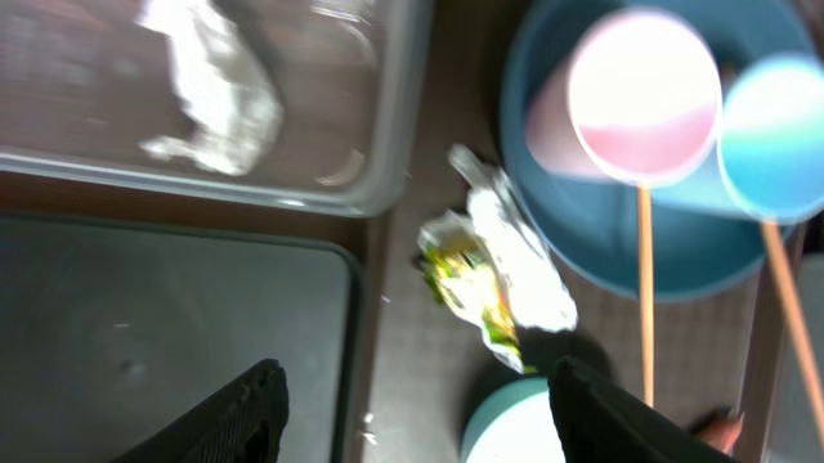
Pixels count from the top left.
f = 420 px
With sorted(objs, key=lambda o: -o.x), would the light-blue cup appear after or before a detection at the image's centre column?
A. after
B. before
B. before
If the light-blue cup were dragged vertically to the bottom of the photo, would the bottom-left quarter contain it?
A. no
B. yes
A. no
